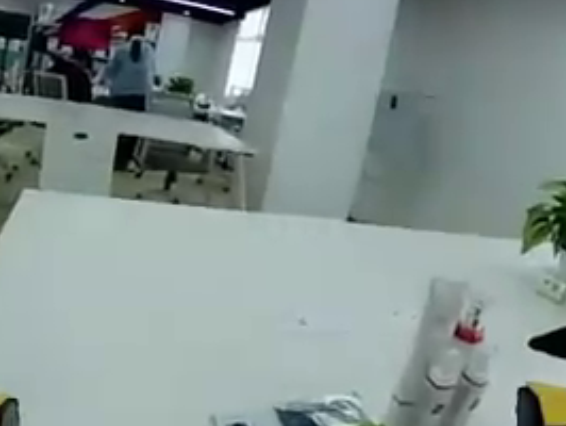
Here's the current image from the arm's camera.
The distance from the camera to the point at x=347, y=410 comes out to forty-eight centimetres.
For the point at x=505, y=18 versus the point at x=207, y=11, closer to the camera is the point at x=505, y=18.
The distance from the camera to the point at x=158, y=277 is seventy centimetres.
